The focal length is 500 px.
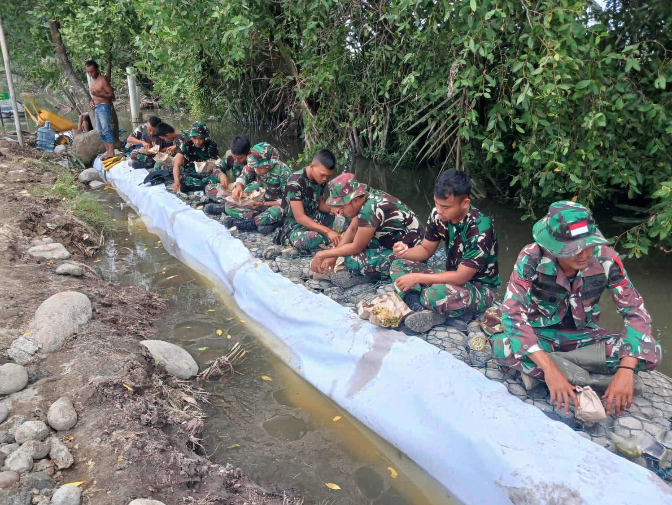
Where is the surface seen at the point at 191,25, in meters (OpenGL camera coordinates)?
(-1.52, 2.39, -5.23)

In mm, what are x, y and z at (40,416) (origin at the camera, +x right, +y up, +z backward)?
(-1533, -848, -2594)

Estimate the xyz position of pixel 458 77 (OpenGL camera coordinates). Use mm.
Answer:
(1050, 1502, -4288)

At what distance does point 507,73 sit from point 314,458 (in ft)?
13.0

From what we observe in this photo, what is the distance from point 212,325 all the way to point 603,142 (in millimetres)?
3734

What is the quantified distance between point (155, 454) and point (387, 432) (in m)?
1.23

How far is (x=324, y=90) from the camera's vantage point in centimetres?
654

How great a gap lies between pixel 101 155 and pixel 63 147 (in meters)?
1.42

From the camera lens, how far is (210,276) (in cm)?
508

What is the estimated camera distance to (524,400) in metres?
2.60

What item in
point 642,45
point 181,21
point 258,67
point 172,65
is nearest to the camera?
point 642,45

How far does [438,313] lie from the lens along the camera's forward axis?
327cm

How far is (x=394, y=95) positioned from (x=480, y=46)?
3399 millimetres

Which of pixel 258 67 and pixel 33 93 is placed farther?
pixel 33 93

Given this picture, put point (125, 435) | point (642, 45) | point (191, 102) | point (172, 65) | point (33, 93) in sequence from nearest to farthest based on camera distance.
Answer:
point (125, 435), point (642, 45), point (172, 65), point (191, 102), point (33, 93)

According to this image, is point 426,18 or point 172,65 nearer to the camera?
point 426,18

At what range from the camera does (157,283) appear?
503 centimetres

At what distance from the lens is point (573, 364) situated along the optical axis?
2.52 meters

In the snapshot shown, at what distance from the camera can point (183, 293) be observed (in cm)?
482

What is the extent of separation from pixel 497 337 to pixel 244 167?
3.81m

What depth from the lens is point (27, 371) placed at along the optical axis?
2.98 meters

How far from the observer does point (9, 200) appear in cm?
607

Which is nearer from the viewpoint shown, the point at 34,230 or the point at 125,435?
the point at 125,435
